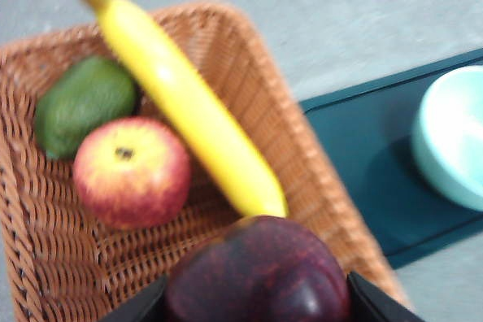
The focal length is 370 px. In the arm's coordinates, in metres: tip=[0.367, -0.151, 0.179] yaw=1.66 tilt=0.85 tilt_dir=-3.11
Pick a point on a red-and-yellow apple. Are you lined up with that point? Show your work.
Red-and-yellow apple: at (133, 171)
Spot straight below the gripper: (263, 284)
Error right in the image ≈ -0.070 m
Error up in the image ≈ 0.082 m
Image right, in the arm's axes = (cos(yaw), sin(yaw)) = (cos(1.66), sin(1.66)) = (-0.089, 0.996)
Image up, in the arm's axes = (-sin(yaw), cos(yaw)) = (-0.996, -0.089)
Move = error right × image right + error up × image up = -0.070 × (-0.089, 0.996) + 0.082 × (-0.996, -0.089) = (-0.075, -0.077) m
New position = tip + move = (0.367, -0.151) + (-0.075, -0.077) = (0.292, -0.228) m
Length of the move = √((-0.075)² + (-0.077)²) = 0.107 m
Lined up (within 0.02 m)? 0.107 ≥ 0.02, so no
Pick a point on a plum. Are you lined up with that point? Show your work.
Plum: at (259, 304)
Spot straight below the gripper: (263, 284)
Error right in the image ≈ -0.003 m
Error up in the image ≈ -0.012 m
Image right, in the arm's axes = (cos(yaw), sin(yaw)) = (cos(1.66), sin(1.66)) = (-0.089, 0.996)
Image up, in the arm's axes = (-sin(yaw), cos(yaw)) = (-0.996, -0.089)
Move = error right × image right + error up × image up = -0.003 × (-0.089, 0.996) + (-0.012) × (-0.996, -0.089) = (0.012, -0.002) m
New position = tip + move = (0.367, -0.151) + (0.012, -0.002) = (0.379, -0.153) m
Length of the move = √(0.012² + (-0.002)²) = 0.012 m
Lined up (within 0.02 m)? 0.012 < 0.02, so yes
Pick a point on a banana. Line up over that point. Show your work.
Banana: at (193, 121)
Spot straight below the gripper: (263, 284)
Error right in the image ≈ -0.042 m
Error up in the image ≈ 0.136 m
Image right, in the arm's axes = (cos(yaw), sin(yaw)) = (cos(1.66), sin(1.66)) = (-0.089, 0.996)
Image up, in the arm's axes = (-sin(yaw), cos(yaw)) = (-0.996, -0.089)
Move = error right × image right + error up × image up = -0.042 × (-0.089, 0.996) + 0.136 × (-0.996, -0.089) = (-0.132, -0.054) m
New position = tip + move = (0.367, -0.151) + (-0.132, -0.054) = (0.235, -0.205) m
Length of the move = √((-0.132)² + (-0.054)²) = 0.143 m
Lined up to begin with (within 0.02 m)? 0.143 ≥ 0.02, so no
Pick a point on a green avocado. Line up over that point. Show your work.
Green avocado: at (83, 102)
Spot straight below the gripper: (263, 284)
Error right in the image ≈ -0.113 m
Error up in the image ≈ 0.139 m
Image right, in the arm's axes = (cos(yaw), sin(yaw)) = (cos(1.66), sin(1.66)) = (-0.089, 0.996)
Image up, in the arm's axes = (-sin(yaw), cos(yaw)) = (-0.996, -0.089)
Move = error right × image right + error up × image up = -0.113 × (-0.089, 0.996) + 0.139 × (-0.996, -0.089) = (-0.128, -0.125) m
New position = tip + move = (0.367, -0.151) + (-0.128, -0.125) = (0.239, -0.276) m
Length of the move = √((-0.128)² + (-0.125)²) = 0.179 m
Lined up to begin with (within 0.02 m)? 0.179 ≥ 0.02, so no
